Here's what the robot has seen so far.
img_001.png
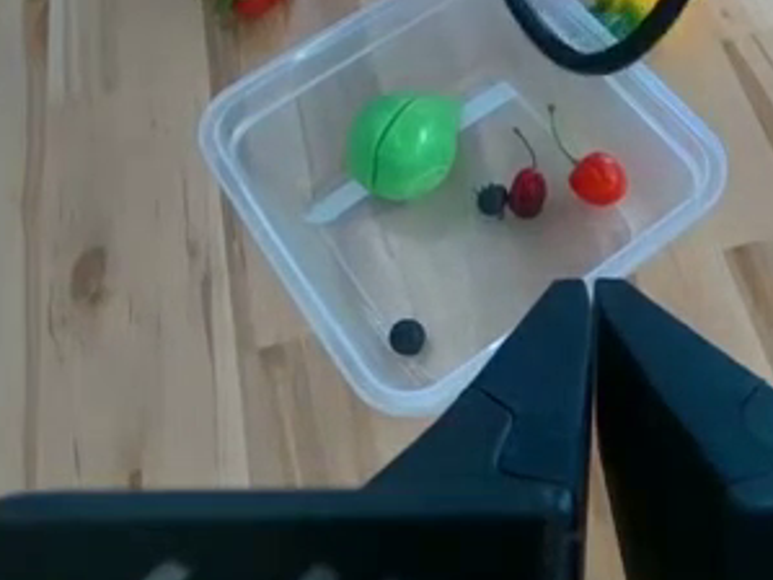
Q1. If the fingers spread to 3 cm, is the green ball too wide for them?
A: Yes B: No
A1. A: Yes

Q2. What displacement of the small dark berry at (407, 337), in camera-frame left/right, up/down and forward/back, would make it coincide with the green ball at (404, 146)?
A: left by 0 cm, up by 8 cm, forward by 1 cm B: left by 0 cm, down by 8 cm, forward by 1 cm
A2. A: left by 0 cm, up by 8 cm, forward by 1 cm

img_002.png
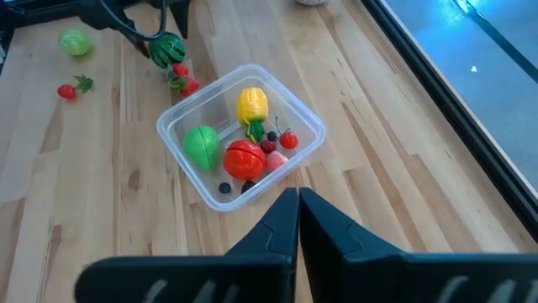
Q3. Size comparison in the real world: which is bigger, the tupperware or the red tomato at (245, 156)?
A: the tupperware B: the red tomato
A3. A: the tupperware

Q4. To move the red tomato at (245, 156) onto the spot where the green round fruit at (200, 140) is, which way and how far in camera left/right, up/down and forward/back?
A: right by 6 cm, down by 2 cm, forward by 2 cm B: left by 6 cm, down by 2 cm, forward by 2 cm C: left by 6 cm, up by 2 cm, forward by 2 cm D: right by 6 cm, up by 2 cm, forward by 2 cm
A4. C: left by 6 cm, up by 2 cm, forward by 2 cm

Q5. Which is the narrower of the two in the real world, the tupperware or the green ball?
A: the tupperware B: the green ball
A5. B: the green ball

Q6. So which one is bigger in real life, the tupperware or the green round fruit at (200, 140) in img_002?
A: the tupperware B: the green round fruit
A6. A: the tupperware

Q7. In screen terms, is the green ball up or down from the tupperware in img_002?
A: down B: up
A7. B: up

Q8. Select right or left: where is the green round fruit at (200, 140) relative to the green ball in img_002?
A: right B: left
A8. A: right

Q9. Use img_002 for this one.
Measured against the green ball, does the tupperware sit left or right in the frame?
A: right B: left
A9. A: right

